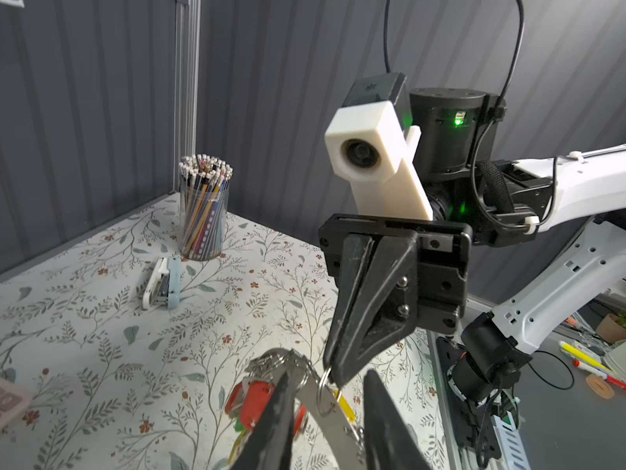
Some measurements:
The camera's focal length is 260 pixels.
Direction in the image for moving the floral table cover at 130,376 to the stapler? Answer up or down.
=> Up.
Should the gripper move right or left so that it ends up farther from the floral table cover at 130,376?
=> Right.
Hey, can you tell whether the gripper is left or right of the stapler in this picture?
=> Right.
